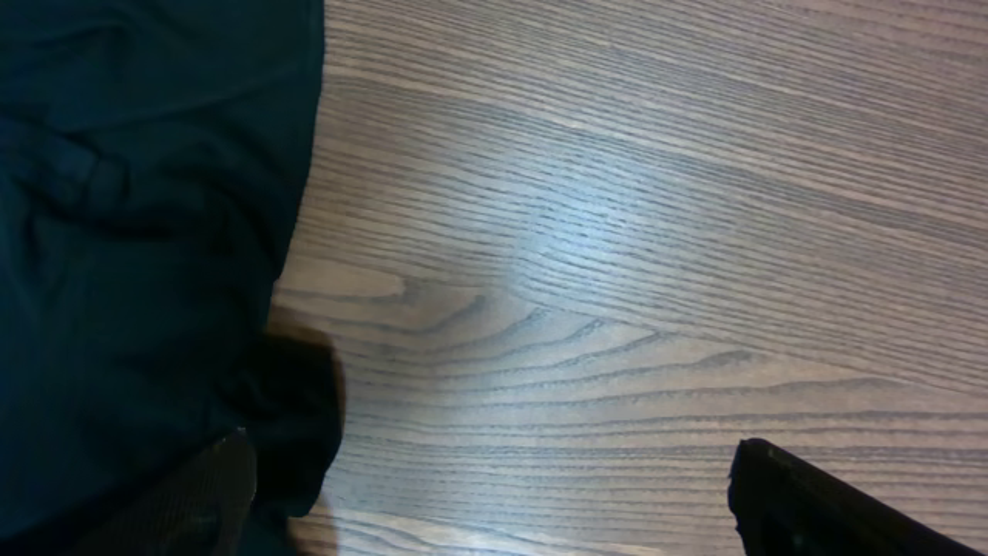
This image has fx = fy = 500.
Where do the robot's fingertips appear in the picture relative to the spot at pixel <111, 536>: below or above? above
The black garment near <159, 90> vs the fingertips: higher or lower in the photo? higher
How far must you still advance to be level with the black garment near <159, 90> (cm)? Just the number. 15.1
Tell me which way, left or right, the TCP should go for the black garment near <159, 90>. left
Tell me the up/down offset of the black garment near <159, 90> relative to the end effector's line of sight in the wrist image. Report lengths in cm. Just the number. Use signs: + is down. -5.2
